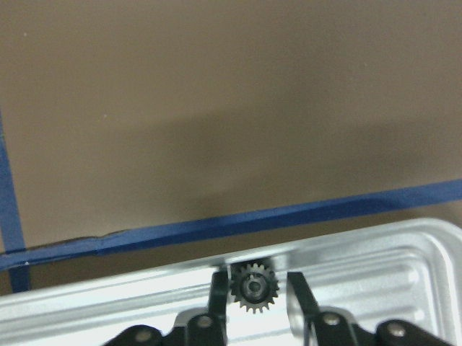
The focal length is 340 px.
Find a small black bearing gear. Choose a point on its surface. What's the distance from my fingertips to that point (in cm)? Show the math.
Where the fingertips would meet: pixel (257, 293), depth ≈ 16.0 cm
Small black bearing gear: pixel (254, 285), depth ≈ 14.4 cm
Forward = object depth − fingertip depth = 14.4 − 16.0 = -1.6 cm
Right of the fingertips ≈ -0.2 cm
Down from the fingertips ≈ -0.9 cm
Straight-line distance = √(forward² + right² + down²) = √((-1.6)² + (-0.2)² + (-0.9)²) = 1.8 cm
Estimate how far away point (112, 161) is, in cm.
15.9
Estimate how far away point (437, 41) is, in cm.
15.6
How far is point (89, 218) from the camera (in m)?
0.160
